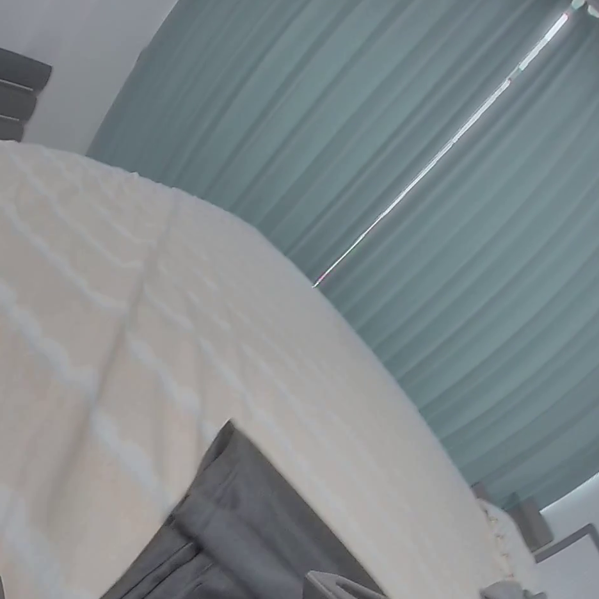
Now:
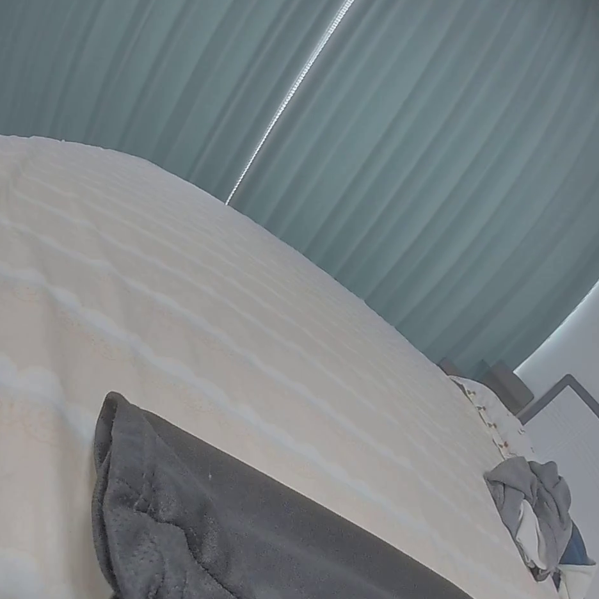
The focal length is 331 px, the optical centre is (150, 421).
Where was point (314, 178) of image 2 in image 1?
[402, 283]
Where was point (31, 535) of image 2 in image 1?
[180, 481]
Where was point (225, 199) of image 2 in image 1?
[315, 282]
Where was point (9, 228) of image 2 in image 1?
[168, 278]
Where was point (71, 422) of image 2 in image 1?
[205, 427]
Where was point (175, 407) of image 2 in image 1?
[260, 441]
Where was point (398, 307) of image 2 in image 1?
[449, 422]
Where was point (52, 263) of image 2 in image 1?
[196, 317]
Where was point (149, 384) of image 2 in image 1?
[247, 421]
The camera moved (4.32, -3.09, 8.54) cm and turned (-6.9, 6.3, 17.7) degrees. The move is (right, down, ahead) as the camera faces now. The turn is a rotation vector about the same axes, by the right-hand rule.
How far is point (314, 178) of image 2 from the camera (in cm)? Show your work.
Match in image 1: (402, 283)
Lens distortion: too large to triangulate
Estimated depth ≈ 110.1 cm
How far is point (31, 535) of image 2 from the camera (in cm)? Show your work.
Match in image 1: (180, 481)
Lens distortion: too large to triangulate
Estimated depth ≈ 10.7 cm
